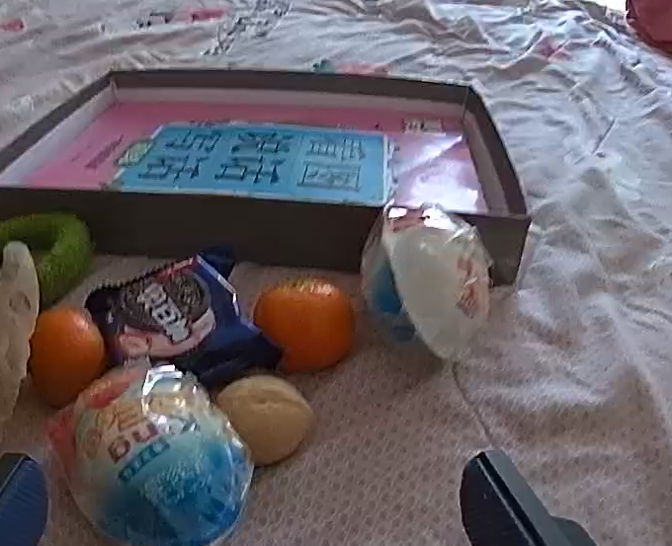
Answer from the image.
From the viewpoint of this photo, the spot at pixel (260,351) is 222 mm away.
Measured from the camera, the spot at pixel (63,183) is 352 mm away.
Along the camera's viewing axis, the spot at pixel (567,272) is 307 mm out.
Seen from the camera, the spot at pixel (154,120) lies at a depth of 446 mm.
